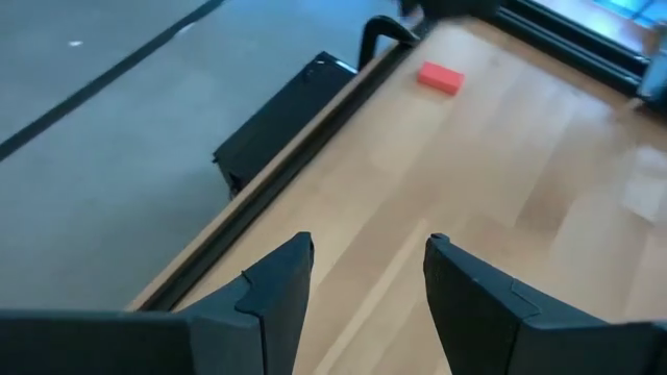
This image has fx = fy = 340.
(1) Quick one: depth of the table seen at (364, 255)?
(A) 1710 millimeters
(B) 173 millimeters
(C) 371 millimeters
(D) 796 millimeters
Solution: (C) 371 millimeters
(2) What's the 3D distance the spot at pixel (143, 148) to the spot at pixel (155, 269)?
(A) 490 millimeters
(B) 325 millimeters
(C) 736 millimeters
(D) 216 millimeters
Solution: (A) 490 millimeters
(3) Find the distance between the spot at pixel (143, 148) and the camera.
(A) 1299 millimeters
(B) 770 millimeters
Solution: (A) 1299 millimeters
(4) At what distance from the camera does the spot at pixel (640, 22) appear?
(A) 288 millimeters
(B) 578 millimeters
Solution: (B) 578 millimeters
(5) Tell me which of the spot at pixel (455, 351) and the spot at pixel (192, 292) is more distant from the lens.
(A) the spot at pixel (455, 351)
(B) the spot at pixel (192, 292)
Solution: (B) the spot at pixel (192, 292)
